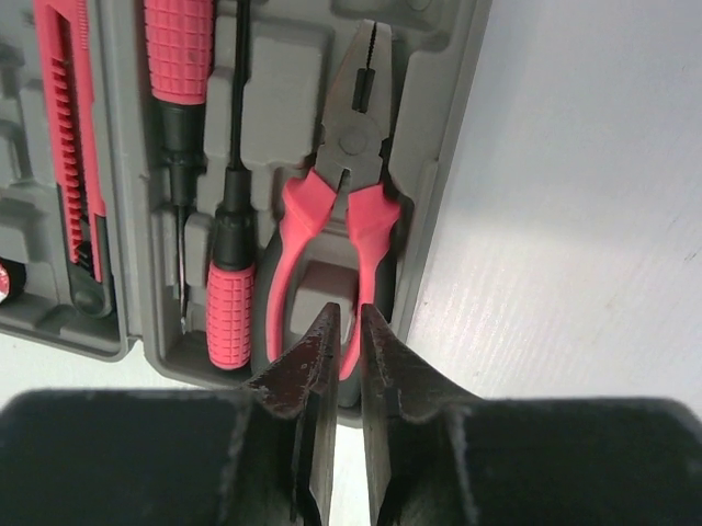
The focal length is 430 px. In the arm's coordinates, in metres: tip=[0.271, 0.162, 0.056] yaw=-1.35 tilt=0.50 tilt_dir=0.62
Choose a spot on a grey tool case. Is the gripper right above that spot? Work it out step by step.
Grey tool case: at (301, 37)
Where the gripper would land: (358, 286)
Offset right in the image ≈ -0.022 m
Offset up in the image ≈ 0.087 m
Image right, in the arm's axes = (cos(yaw), sin(yaw)) = (cos(-1.35), sin(-1.35)) = (0.219, -0.976)
Image up, in the arm's axes = (-sin(yaw), cos(yaw)) = (0.976, 0.219)
Move = offset right * image right + offset up * image up = -0.022 * (0.219, -0.976) + 0.087 * (0.976, 0.219) = (0.080, 0.041) m
Target = tip + move = (0.271, 0.162) + (0.080, 0.041) = (0.351, 0.203) m
Distance to move = sqrt(0.080^2 + 0.041^2) = 0.090 m
Lined up (within 0.02 m)? 0.090 >= 0.02, so no
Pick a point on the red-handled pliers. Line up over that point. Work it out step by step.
Red-handled pliers: at (357, 119)
Where the gripper would land: (358, 286)
Offset right in the image ≈ -0.003 m
Offset up in the image ≈ 0.061 m
Image right, in the arm's axes = (cos(yaw), sin(yaw)) = (cos(-1.35), sin(-1.35)) = (0.219, -0.976)
Image up, in the arm's axes = (-sin(yaw), cos(yaw)) = (0.976, 0.219)
Move = offset right * image right + offset up * image up = -0.003 * (0.219, -0.976) + 0.061 * (0.976, 0.219) = (0.059, 0.016) m
Target = tip + move = (0.271, 0.162) + (0.059, 0.016) = (0.330, 0.178) m
Distance to move = sqrt(0.059^2 + 0.016^2) = 0.061 m
Lined up to begin with (within 0.02 m)? 0.061 >= 0.02, so no
